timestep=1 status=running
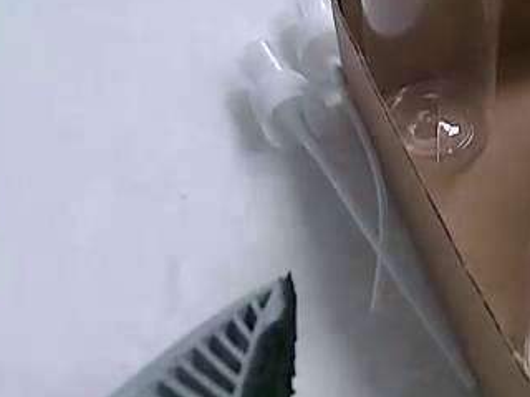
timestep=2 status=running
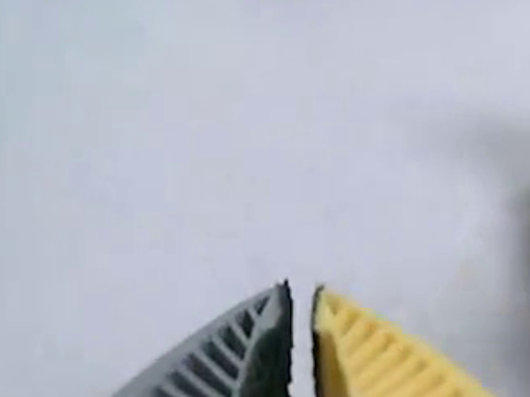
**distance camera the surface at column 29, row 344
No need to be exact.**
Its depth is about 23 centimetres.

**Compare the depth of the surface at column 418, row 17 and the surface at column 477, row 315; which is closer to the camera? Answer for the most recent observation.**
Should be the surface at column 477, row 315.

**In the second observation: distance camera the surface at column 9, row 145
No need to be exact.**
29 centimetres.

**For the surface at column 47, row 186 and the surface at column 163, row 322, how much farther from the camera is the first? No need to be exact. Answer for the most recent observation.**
Something like 4 centimetres.

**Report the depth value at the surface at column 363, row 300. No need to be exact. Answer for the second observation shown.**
It's roughly 22 centimetres from the lens.

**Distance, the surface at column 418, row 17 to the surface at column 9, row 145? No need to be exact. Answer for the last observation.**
The distance is about 16 centimetres.

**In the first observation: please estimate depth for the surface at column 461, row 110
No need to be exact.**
22 centimetres or so.

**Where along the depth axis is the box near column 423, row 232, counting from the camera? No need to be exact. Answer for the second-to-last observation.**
Roughly 20 centimetres from the viewpoint.

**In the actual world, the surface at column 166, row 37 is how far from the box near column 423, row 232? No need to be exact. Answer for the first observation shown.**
Estimated: 13 centimetres.

